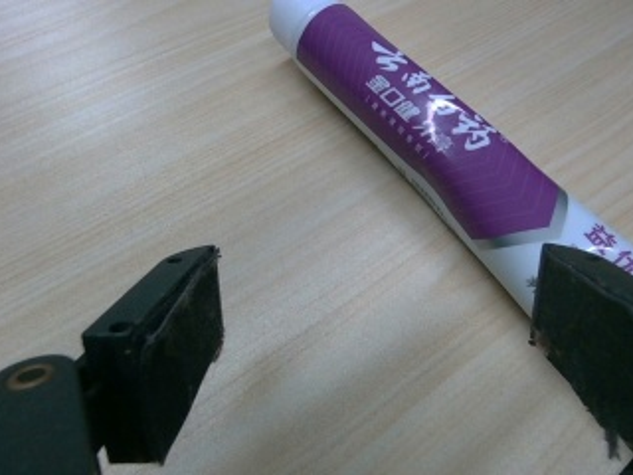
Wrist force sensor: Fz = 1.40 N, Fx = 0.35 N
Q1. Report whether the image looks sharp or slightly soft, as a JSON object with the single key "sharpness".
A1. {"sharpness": "slightly soft"}

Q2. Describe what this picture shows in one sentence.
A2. A purple and white toothpaste tube with Chinese lettering lies on a light wood-grain surface, with two black gripper fingers in the foreground.

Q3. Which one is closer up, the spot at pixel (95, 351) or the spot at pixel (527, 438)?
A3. The spot at pixel (95, 351)

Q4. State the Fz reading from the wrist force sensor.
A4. The Fz reading is 1.40 N.

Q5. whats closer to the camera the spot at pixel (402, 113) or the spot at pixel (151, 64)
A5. The spot at pixel (402, 113)

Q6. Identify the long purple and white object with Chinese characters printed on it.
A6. It is a tube of toothpaste.

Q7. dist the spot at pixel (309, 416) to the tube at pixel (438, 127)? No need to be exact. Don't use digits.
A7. Nine centimetres

